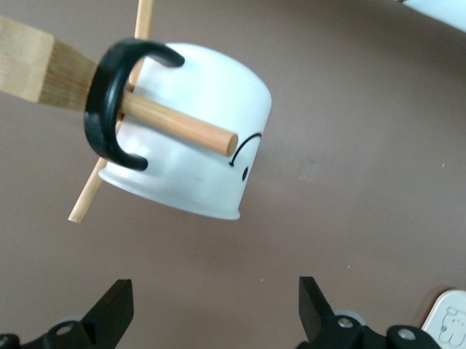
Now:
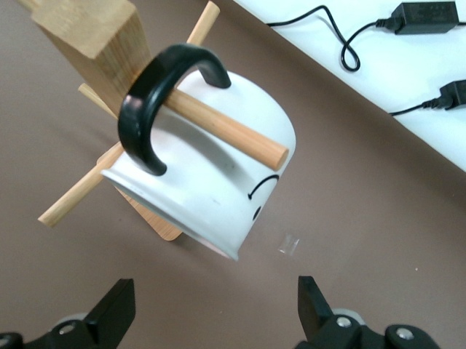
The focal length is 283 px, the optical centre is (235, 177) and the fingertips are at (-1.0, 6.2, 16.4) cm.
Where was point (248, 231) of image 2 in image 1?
[241, 190]
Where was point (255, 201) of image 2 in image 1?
[238, 165]
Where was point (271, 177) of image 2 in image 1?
[250, 138]
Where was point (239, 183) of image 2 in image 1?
[217, 157]
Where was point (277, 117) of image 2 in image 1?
[240, 80]
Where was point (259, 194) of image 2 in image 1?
[241, 157]
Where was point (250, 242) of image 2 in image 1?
[270, 178]
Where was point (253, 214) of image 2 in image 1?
[240, 176]
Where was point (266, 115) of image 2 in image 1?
[229, 82]
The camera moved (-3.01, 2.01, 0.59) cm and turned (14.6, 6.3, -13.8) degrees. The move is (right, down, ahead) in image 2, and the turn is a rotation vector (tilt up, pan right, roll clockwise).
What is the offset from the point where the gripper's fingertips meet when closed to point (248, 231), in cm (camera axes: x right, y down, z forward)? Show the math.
Match in image 1: (241, 190)
Lens distortion: small
With the camera's turn undone = (241, 190) rotated by (-14.6, -6.3, 13.8) degrees = (197, 262)
Disparity in x = 197 - 248 = -51 px
Pixels from centre = 197 - 235 = -38 px
Depth = (focal length × move right - pixels from centre × move ahead) / disparity = (283 × (-3.01) - (-38) × 0.59) / (-51) = (-851.83 - (-22.42)) / (-51) = -829.41 / (-51) = 16.3 cm
Right of the camera = (x - centre x) × depth / focal length = (248 - 235) × 16.3 / 283 = 0.7 cm
Down from the camera = (y - centre y) × depth / focal length = (231 - 177) × 16.3 / 283 = 3.1 cm
From the fingertips = (right, down, depth) - fingertips = (0.7, 3.1, 16.3) - (-1.0, 6.2, 16.4) = (1.7, -3.1, -0.1) cm
Between the fingers? no
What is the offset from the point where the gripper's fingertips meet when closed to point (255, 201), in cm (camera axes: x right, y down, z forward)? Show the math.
Match in image 1: (238, 165)
Lens distortion: small
With the camera's turn undone = (238, 165) rotated by (-14.6, -6.3, 13.8) degrees = (201, 235)
Disparity in x = 201 - 255 = -54 px
Pixels from centre = 201 - 235 = -34 px
Depth = (focal length × move right - pixels from centre × move ahead) / disparity = (283 × (-3.01) - (-34) × 0.59) / (-54) = (-851.83 - (-20.06)) / (-54) = -831.77 / (-54) = 15.4 cm
Right of the camera = (x - centre x) × depth / focal length = (255 - 235) × 15.4 / 283 = 1.1 cm
Down from the camera = (y - centre y) × depth / focal length = (201 - 177) × 15.4 / 283 = 1.3 cm
From the fingertips = (right, down, depth) - fingertips = (1.1, 1.3, 15.4) - (-1.0, 6.2, 16.4) = (2.1, -4.9, -1.0) cm
Between the fingers? no
